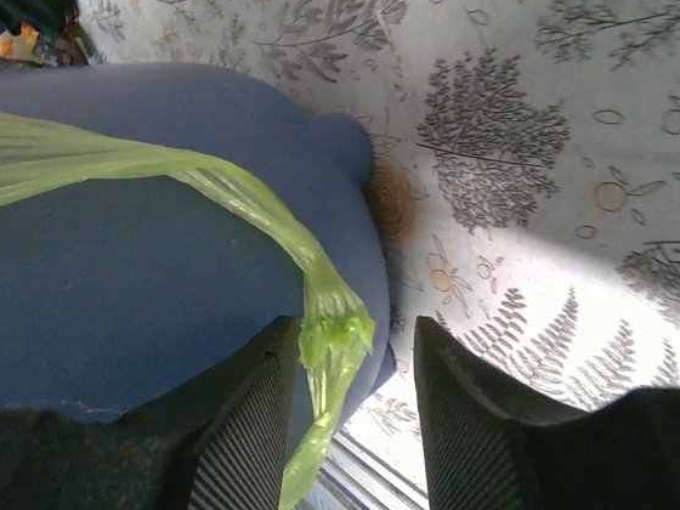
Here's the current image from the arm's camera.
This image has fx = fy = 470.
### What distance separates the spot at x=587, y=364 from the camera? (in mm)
159 millimeters

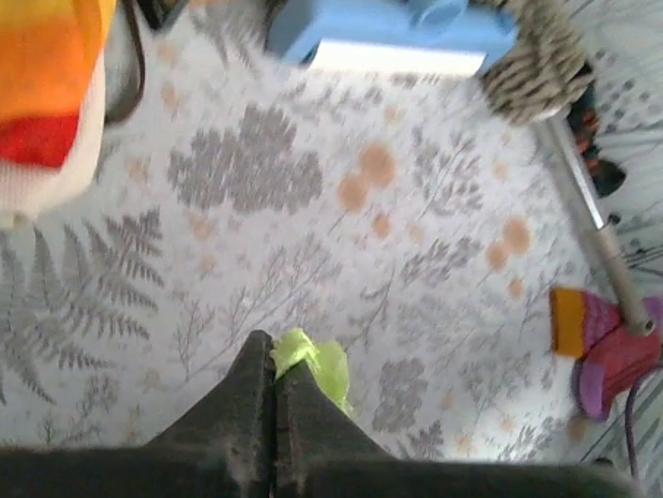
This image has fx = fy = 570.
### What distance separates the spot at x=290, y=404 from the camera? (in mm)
96 millimeters

